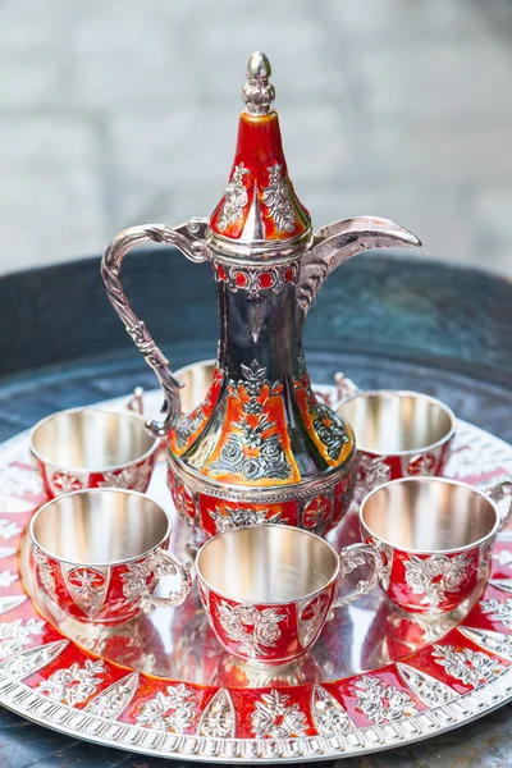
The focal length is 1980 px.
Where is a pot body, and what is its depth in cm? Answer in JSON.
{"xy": [260, 419], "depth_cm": 82.1}
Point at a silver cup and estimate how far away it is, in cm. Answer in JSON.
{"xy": [275, 589], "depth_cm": 81.2}
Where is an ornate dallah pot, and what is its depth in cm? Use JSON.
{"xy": [259, 344], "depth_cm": 81.4}
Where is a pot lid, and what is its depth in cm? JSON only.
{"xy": [259, 177], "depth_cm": 79.1}
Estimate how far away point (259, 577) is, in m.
0.81
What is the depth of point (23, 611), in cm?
83.3
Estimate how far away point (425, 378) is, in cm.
103.7
